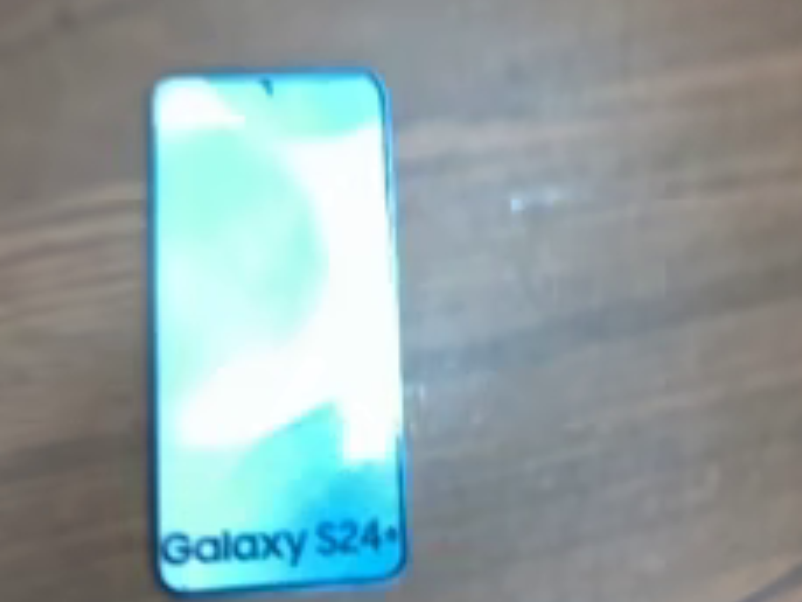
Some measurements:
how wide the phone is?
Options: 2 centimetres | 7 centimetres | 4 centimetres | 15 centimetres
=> 7 centimetres
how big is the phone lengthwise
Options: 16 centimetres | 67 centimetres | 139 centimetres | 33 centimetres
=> 16 centimetres
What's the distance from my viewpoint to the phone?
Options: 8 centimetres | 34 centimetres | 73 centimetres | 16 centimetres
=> 34 centimetres
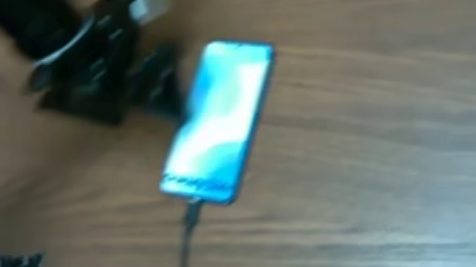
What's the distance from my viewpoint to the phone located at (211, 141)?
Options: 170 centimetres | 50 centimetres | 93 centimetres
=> 50 centimetres
